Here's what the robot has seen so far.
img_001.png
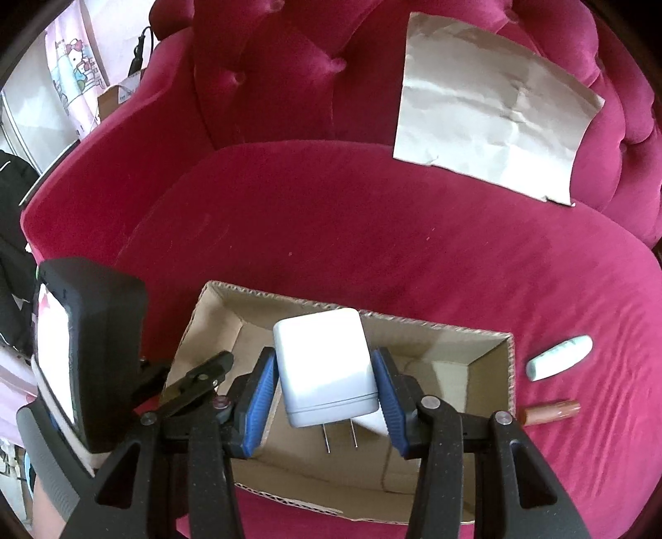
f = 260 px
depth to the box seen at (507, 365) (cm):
11.8
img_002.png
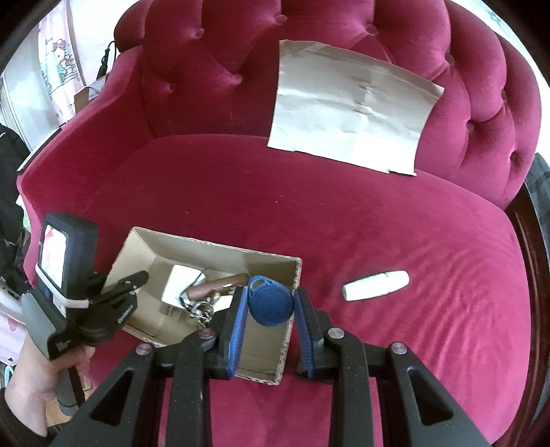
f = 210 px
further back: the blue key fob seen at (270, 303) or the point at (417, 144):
point at (417, 144)
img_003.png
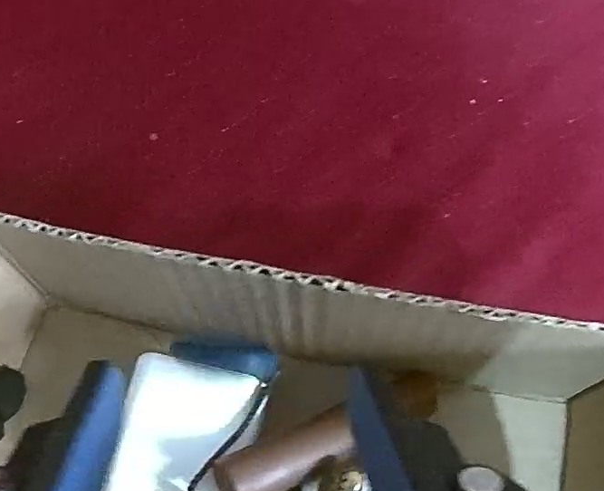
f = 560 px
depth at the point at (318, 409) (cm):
18.0
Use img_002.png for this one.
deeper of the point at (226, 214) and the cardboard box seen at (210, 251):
point at (226, 214)
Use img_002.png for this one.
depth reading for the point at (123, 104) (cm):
36.3
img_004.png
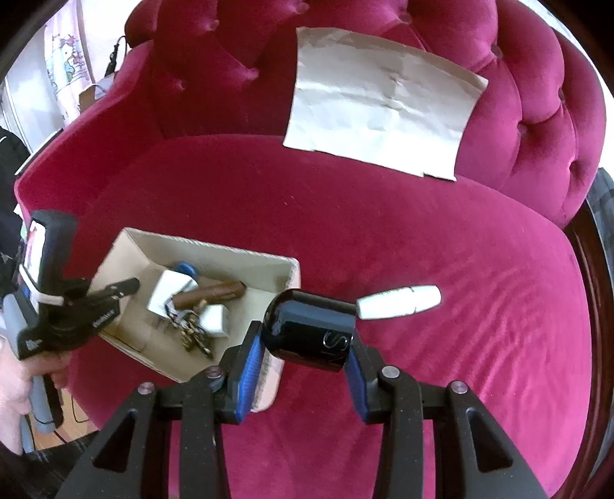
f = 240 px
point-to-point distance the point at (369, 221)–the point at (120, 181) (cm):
49.9
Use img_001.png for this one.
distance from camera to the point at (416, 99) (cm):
26.5
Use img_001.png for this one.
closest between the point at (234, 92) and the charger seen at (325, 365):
charger seen at (325, 365)
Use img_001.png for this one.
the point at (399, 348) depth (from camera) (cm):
17.6
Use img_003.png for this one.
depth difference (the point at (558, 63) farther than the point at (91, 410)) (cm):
14.9
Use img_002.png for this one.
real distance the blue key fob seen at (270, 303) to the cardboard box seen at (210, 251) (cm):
13.1
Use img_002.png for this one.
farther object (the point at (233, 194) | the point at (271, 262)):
point at (233, 194)
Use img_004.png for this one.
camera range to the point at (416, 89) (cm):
26.5
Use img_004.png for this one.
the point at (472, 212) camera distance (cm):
29.2
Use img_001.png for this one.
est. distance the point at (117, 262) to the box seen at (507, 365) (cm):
48.2
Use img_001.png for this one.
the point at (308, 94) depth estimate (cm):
32.2
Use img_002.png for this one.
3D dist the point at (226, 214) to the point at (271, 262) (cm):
13.4
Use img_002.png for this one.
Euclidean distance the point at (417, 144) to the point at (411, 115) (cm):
6.8
